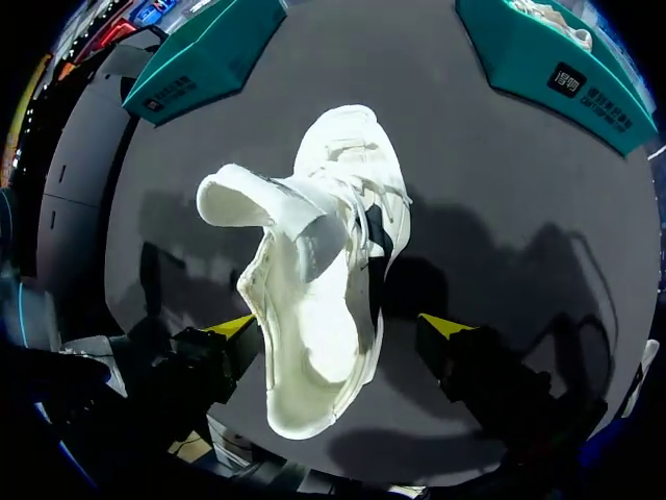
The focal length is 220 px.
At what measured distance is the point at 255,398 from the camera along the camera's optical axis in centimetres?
24.1

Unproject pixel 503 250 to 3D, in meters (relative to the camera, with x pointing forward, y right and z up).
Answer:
(0.183, 0.172, -0.011)

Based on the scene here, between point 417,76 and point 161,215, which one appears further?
point 161,215

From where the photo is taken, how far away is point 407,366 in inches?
7.80

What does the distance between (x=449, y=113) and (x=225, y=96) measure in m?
0.388

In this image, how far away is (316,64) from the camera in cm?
26.9

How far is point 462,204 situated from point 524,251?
9.2 centimetres

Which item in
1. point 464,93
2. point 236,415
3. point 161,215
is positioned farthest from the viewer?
point 161,215

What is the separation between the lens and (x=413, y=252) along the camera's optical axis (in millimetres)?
210

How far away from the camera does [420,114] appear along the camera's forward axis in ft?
0.721

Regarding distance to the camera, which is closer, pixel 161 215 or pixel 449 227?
pixel 449 227

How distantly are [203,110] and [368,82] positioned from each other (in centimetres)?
33.5

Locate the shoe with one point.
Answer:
[323, 270]

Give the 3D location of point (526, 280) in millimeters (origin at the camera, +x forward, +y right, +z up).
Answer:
(171, 203, -44)

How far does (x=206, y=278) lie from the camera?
0.915ft

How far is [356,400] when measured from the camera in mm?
206

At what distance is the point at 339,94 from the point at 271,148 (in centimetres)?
11.9

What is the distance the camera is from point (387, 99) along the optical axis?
232mm
